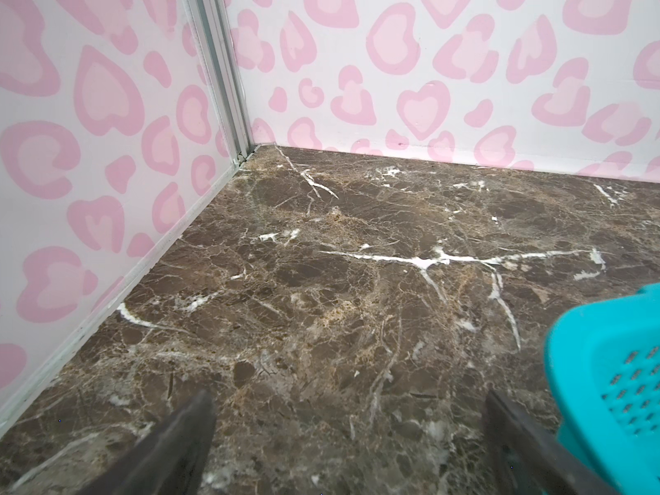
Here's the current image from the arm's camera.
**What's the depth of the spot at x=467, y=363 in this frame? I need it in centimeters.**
Roughly 19.7 cm.

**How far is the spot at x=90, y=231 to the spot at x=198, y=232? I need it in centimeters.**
About 9.8 cm.

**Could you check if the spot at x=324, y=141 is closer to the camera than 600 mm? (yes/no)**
Yes.

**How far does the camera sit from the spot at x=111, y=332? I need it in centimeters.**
23.3 cm or so.

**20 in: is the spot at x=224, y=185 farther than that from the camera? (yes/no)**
No.

